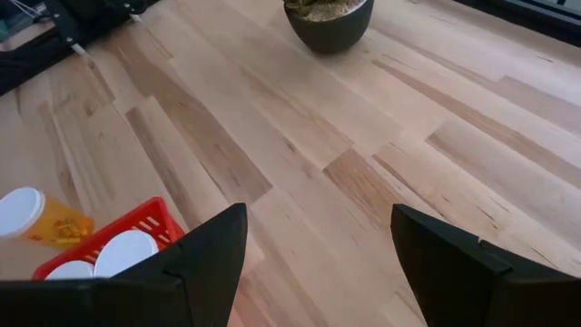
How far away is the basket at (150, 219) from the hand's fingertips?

approx. 7.4 in

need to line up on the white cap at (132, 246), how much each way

left by 5.0 in, down by 2.8 in

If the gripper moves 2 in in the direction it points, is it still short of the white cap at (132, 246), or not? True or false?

true

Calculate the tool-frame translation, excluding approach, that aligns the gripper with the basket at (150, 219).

left by 5.2 in, down by 2.8 in

